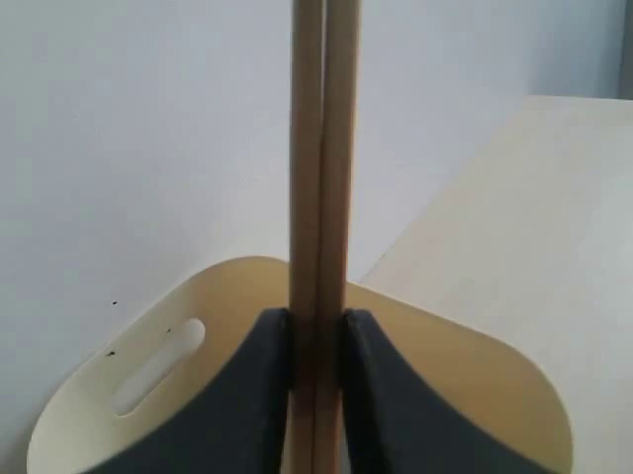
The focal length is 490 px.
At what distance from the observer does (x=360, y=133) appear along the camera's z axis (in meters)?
0.438

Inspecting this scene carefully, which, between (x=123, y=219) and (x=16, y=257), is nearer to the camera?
(x=16, y=257)

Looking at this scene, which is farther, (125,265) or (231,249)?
(231,249)

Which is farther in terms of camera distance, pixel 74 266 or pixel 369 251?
pixel 369 251

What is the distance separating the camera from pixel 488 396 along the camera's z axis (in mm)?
241

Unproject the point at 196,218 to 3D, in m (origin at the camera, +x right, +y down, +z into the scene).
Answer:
(-0.079, 0.002, 0.324)

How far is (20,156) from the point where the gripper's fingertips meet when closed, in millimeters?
192

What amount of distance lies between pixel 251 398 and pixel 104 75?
22.7cm

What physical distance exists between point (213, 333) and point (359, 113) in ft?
0.728

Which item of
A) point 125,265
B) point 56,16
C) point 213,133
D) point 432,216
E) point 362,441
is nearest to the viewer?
point 362,441

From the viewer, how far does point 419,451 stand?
2.49 inches

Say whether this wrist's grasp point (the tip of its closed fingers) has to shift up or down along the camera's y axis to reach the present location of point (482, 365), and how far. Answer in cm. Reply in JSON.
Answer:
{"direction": "down", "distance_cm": 4.2}

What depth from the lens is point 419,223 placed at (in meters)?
0.557

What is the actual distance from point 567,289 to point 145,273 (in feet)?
1.155

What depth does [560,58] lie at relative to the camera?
789 millimetres

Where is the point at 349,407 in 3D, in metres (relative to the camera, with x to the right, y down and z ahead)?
(0.007, 0.040, 0.103)

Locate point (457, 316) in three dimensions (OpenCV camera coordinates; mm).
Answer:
(127, 90, 435)

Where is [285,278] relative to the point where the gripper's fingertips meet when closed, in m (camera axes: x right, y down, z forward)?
(-0.022, 0.012, 0.212)

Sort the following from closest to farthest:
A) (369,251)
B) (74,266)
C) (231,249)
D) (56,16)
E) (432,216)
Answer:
1. (56,16)
2. (74,266)
3. (231,249)
4. (369,251)
5. (432,216)

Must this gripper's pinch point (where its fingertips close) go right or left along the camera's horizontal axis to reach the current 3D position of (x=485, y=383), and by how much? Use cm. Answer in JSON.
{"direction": "right", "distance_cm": 8.2}

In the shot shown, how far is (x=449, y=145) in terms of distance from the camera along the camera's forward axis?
1.884 ft

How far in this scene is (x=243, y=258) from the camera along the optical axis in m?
0.338

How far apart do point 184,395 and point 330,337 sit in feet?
0.910

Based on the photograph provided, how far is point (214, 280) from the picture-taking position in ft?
1.126

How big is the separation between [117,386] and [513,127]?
59.8cm

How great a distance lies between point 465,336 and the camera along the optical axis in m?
0.246

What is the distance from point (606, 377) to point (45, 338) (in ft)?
1.225
